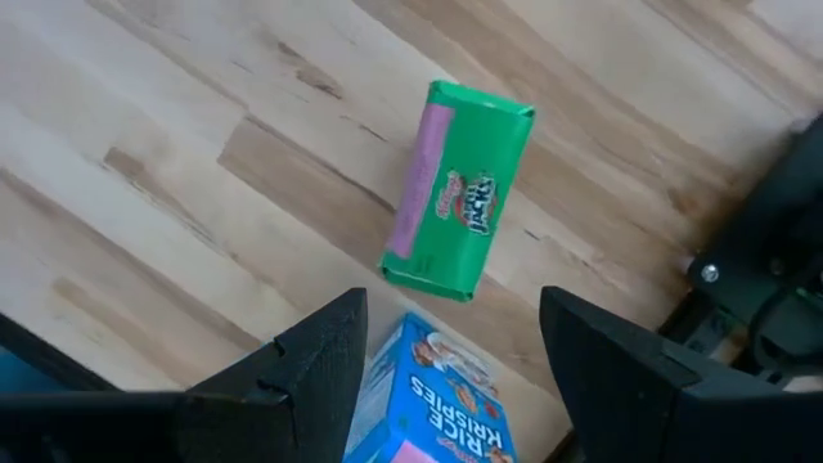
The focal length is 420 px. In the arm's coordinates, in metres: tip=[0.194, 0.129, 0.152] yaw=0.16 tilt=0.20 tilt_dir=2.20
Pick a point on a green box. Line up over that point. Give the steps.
Green box: pixel (458, 193)
Spot straight below the gripper: (459, 264)
Error right in the picture ~ -0.001 m
Error up in the picture ~ 0.025 m
Picture right, in the arm's axes = (cos(yaw), sin(yaw)) = (cos(0.16), sin(0.16)) = (0.987, 0.159)
Picture up, in the arm's axes = (-sin(yaw), cos(yaw)) = (-0.159, 0.987)
Move = error right * picture right + error up * picture up = -0.001 * (0.987, 0.159) + 0.025 * (-0.159, 0.987) = (-0.005, 0.025) m
Target = tip + move = (0.194, 0.129) + (-0.005, 0.025) = (0.189, 0.154) m
Distance to move = sqrt((-0.005)**2 + 0.025**2) = 0.025 m
Already lined up (within 0.02 m)? 0.025 >= 0.02, so no
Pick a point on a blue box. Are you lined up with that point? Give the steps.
Blue box: pixel (431, 405)
Spot straight below the gripper: (459, 264)
Error right in the picture ~ -0.012 m
Error up in the picture ~ -0.079 m
Picture right, in the arm's axes = (cos(yaw), sin(yaw)) = (cos(0.16), sin(0.16)) = (0.987, 0.159)
Picture up, in the arm's axes = (-sin(yaw), cos(yaw)) = (-0.159, 0.987)
Move = error right * picture right + error up * picture up = -0.012 * (0.987, 0.159) + (-0.079) * (-0.159, 0.987) = (0.001, -0.080) m
Target = tip + move = (0.194, 0.129) + (0.001, -0.080) = (0.195, 0.049) m
Distance to move = sqrt(0.001**2 + (-0.080)**2) = 0.080 m
Lined up (within 0.02 m)? 0.080 >= 0.02, so no
